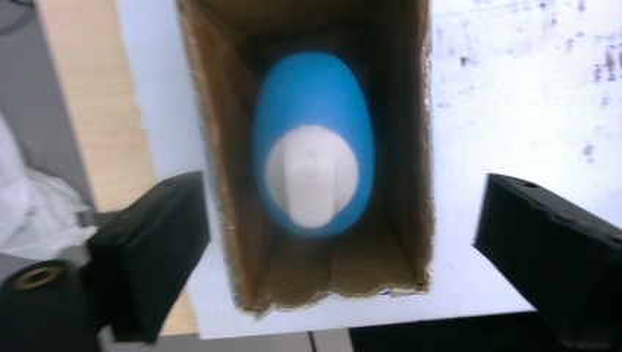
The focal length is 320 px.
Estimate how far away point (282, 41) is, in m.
0.27
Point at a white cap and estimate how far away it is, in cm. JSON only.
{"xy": [311, 166], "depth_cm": 12.3}
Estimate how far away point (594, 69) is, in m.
0.27
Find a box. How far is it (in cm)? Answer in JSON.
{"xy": [288, 269], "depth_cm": 18.4}
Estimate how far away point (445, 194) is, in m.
0.30
